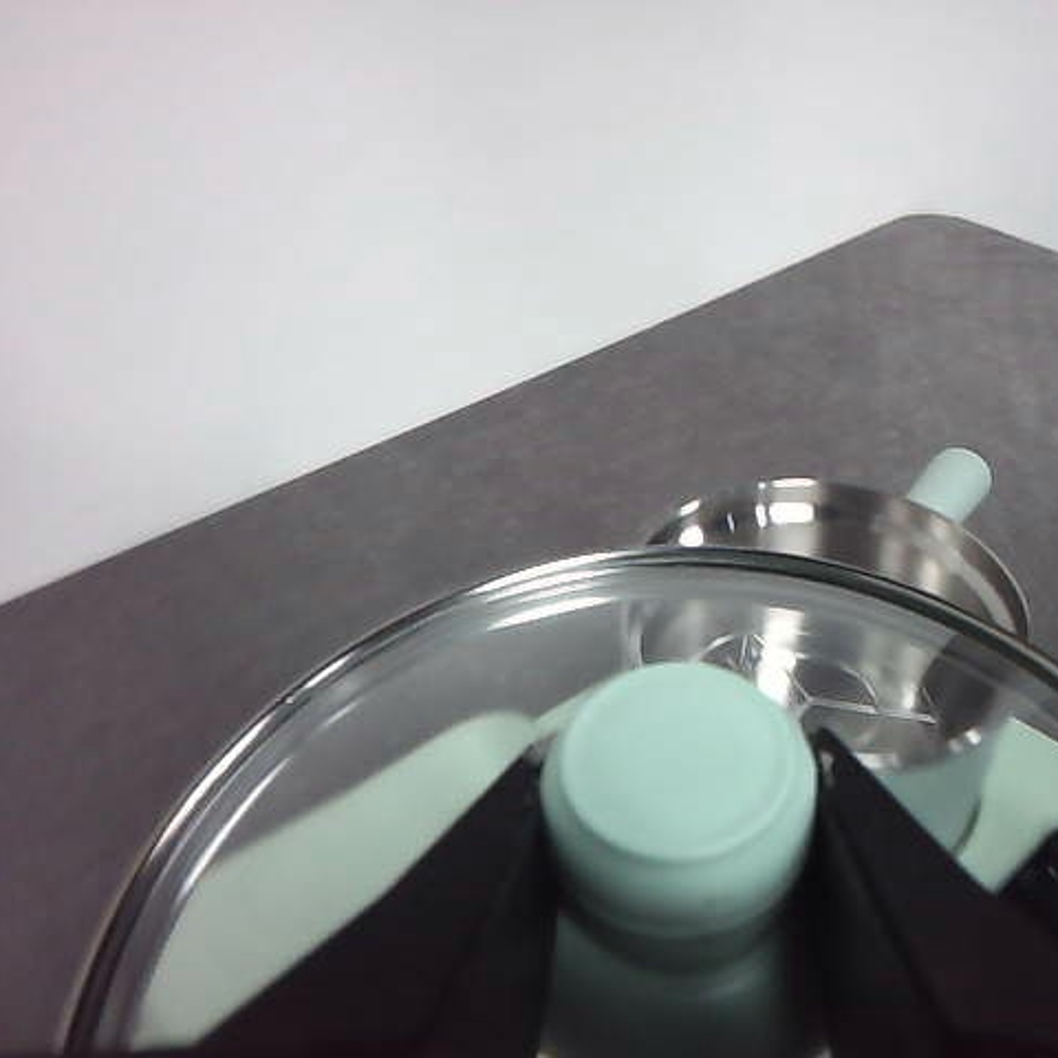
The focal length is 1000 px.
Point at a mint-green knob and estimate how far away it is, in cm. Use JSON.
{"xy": [679, 776], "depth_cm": 10.7}
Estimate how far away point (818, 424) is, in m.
0.725
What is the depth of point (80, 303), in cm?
53.5
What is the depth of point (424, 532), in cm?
62.8
